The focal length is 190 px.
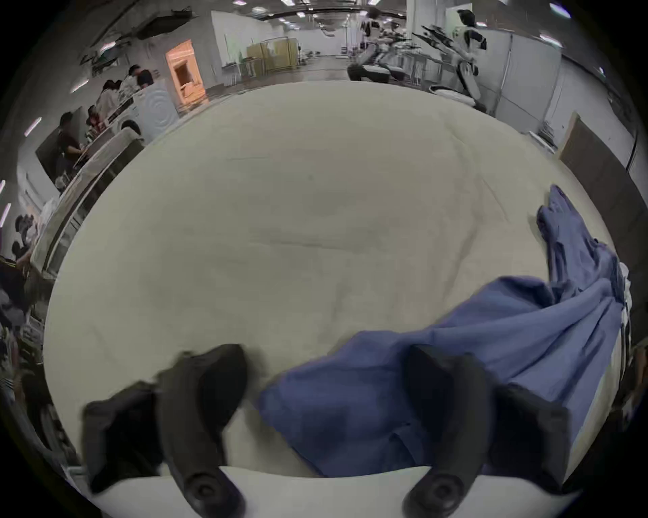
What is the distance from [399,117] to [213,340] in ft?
1.288

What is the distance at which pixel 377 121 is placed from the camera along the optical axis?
0.803 feet

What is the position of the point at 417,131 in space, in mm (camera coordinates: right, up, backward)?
(142, 195, -226)

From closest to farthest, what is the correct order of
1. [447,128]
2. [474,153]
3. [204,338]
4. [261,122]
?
[204,338]
[474,153]
[447,128]
[261,122]

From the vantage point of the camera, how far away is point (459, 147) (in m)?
0.203

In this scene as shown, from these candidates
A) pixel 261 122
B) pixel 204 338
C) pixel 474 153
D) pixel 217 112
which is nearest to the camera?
pixel 204 338

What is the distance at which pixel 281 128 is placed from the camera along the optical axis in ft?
0.828

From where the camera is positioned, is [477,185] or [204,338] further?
[477,185]

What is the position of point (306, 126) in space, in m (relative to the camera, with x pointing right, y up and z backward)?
(-0.027, 0.203, -0.246)

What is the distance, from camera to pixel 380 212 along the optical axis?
14.7 centimetres

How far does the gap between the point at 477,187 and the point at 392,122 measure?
0.569 ft

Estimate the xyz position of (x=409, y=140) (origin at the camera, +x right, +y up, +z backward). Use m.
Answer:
(0.113, 0.160, -0.208)

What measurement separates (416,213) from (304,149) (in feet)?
0.497

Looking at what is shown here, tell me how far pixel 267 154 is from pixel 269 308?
0.630 feet

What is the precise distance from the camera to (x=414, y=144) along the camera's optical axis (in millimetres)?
201

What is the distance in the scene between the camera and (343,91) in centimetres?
37.4

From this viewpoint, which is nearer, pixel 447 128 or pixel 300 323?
pixel 300 323

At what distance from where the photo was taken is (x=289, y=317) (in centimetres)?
11.3

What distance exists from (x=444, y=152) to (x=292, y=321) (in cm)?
26.1

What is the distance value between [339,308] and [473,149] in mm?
309

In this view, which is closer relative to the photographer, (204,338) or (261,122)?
(204,338)

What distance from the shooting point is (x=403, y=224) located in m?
0.139

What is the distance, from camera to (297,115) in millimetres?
280
